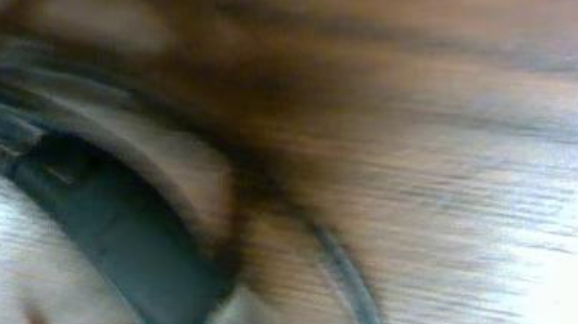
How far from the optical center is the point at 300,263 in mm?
86

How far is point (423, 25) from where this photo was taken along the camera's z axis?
0.067 m

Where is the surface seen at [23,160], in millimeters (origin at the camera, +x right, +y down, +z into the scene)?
(-42, 0, 74)

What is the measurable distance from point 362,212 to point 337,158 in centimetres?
1.0

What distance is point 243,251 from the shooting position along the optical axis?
86 millimetres

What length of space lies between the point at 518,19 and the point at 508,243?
0.033 meters

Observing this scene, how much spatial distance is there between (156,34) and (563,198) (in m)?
0.062

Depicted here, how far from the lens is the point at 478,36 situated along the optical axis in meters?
0.067

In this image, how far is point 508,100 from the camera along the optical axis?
7.0cm

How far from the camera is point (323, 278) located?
0.286 ft

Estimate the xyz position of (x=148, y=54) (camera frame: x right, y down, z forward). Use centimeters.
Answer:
(-2.1, -1.6, 7.1)

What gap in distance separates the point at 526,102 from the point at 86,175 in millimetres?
62

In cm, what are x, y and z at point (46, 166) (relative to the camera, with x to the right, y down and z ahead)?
(-3.7, 0.1, 7.2)

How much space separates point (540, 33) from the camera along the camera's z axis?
6.6cm

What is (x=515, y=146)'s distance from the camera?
0.240 ft

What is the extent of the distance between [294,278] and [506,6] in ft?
0.170

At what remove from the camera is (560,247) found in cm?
8.0

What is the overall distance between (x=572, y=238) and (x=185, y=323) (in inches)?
2.32
